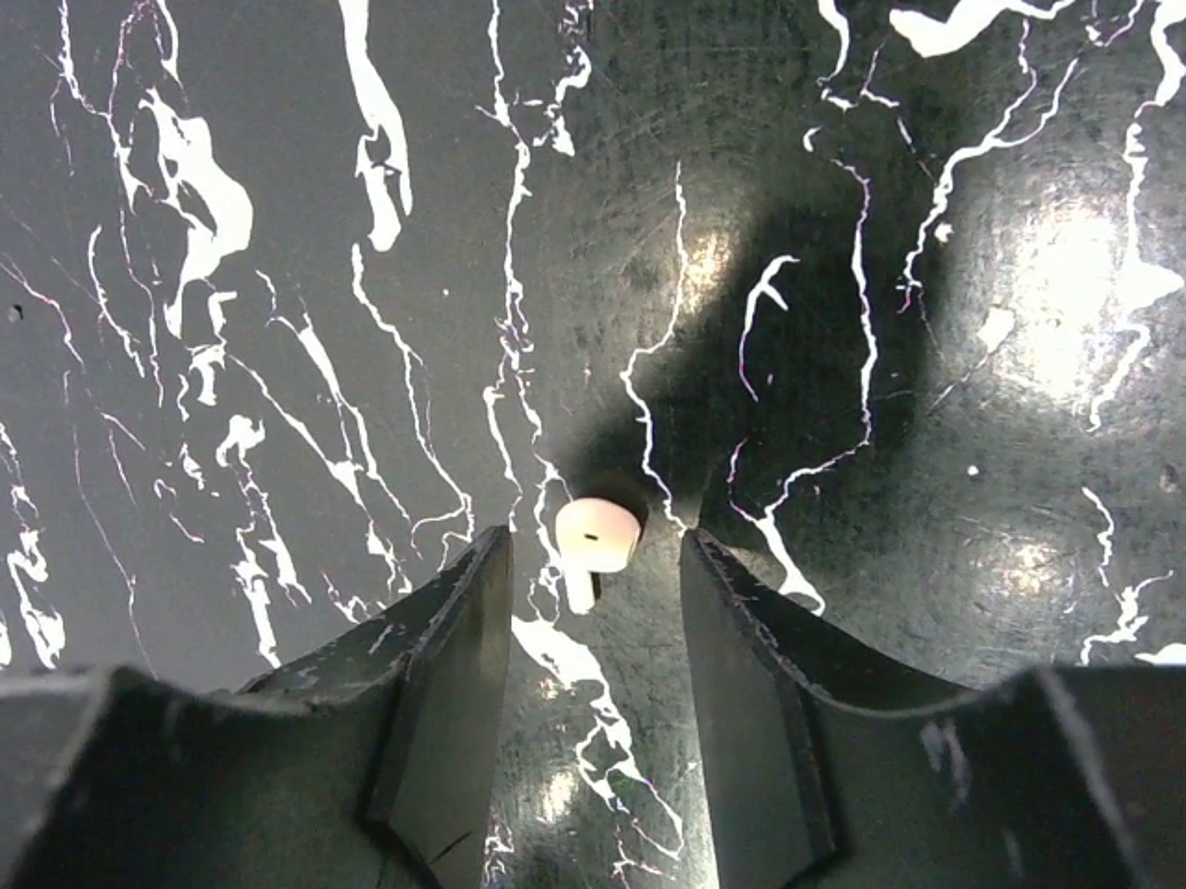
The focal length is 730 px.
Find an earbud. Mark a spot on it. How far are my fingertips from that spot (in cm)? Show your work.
Where the fingertips would meet: pixel (591, 547), depth ~ 14.9 cm
Earbud: pixel (599, 532), depth ~ 15.3 cm
Ahead = object depth - fingertip depth = 15.3 - 14.9 = 0.4 cm
Right of the fingertips ~ 0.2 cm
Down from the fingertips ~ -0.3 cm
Distance = sqrt(ahead**2 + right**2 + down**2) = sqrt(0.4**2 + 0.2**2 + (-0.3)**2) = 0.5 cm
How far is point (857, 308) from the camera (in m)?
0.128
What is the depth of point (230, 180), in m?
0.168
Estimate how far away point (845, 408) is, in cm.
13.5
